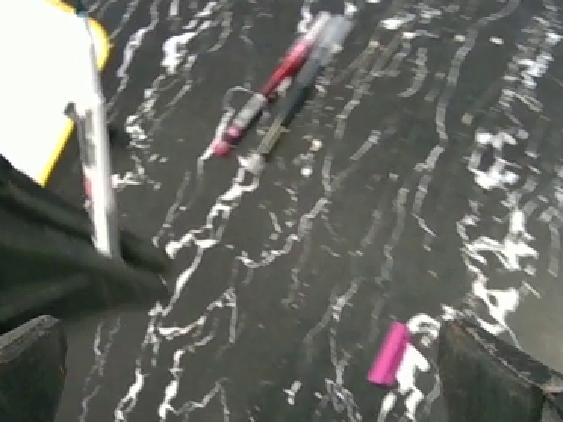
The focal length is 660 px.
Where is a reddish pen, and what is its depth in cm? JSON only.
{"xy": [298, 52], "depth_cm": 52.5}
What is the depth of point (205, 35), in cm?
58.3
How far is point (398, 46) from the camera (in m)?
0.490
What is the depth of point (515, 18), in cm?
45.4
